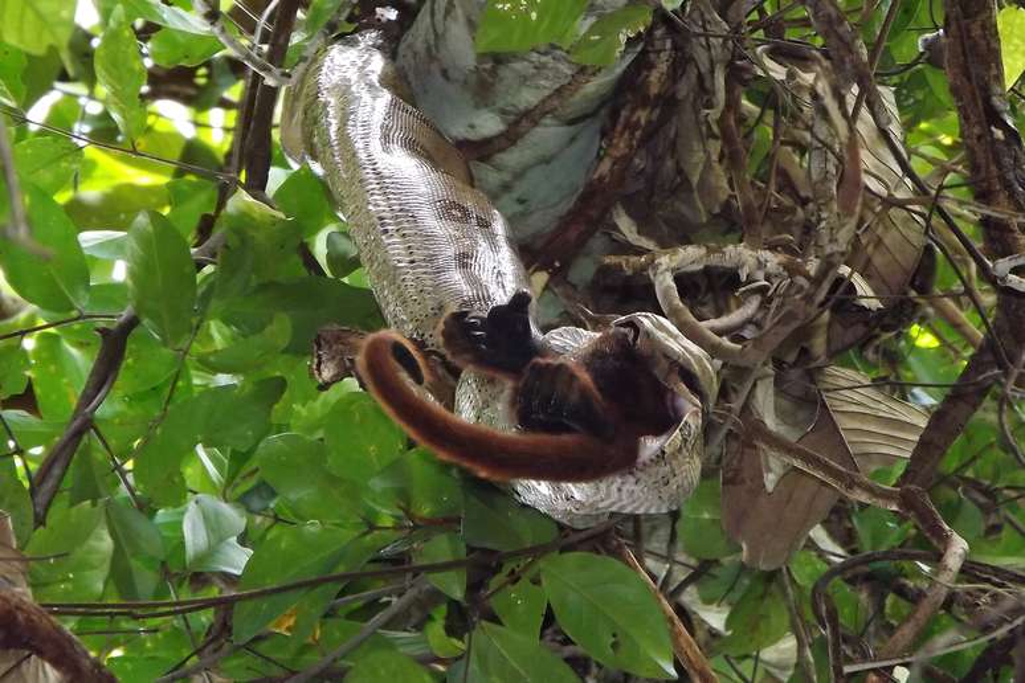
[INFO] lens-to-curled dry leaf near 796,491 distance: 2.00 m
[INFO] straight-line distance the curled dry leaf near 796,491 to the thick branch near 82,413: 0.79 m
